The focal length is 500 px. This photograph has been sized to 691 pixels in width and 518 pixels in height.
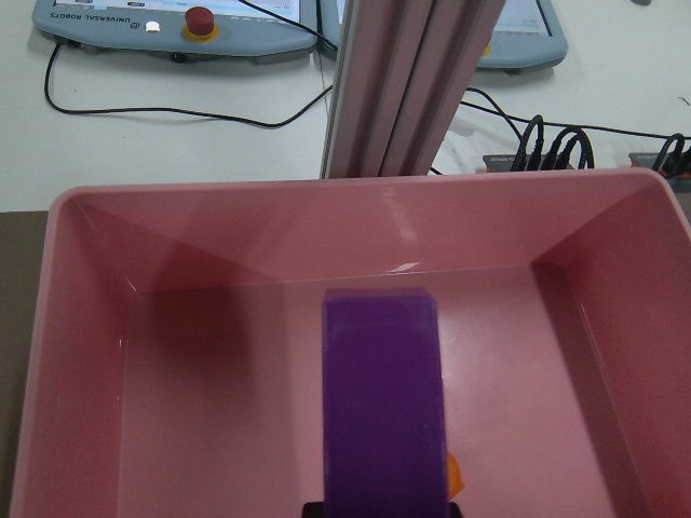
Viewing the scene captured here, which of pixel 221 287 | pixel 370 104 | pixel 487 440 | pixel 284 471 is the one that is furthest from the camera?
pixel 221 287

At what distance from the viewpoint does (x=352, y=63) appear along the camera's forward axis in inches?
8.75

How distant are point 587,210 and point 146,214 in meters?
0.256

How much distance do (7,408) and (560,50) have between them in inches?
25.50

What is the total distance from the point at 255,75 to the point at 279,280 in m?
0.326

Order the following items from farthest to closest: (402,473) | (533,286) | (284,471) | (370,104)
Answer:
(533,286) → (284,471) → (370,104) → (402,473)

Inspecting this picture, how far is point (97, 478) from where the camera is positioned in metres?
0.239

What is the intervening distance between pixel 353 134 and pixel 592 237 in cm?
18.0

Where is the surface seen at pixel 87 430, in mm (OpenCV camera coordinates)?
(-121, 79, 234)

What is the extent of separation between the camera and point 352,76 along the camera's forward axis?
0.228 m

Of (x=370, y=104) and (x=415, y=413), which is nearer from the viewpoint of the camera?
(x=415, y=413)

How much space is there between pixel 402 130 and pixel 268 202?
81 millimetres

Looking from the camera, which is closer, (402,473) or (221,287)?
(402,473)

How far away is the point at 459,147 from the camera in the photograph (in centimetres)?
55.5

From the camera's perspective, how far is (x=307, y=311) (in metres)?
0.325

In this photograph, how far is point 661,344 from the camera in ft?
0.941

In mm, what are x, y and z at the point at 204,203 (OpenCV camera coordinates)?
(-70, -29, 250)

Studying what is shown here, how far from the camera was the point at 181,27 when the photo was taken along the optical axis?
532 millimetres

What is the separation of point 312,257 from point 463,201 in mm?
97

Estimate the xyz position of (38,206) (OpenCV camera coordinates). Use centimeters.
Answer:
(-27.9, -5.0, 45.5)

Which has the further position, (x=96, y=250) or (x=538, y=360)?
(x=538, y=360)

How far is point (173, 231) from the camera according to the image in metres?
0.266

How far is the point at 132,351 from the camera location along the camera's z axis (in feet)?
0.978
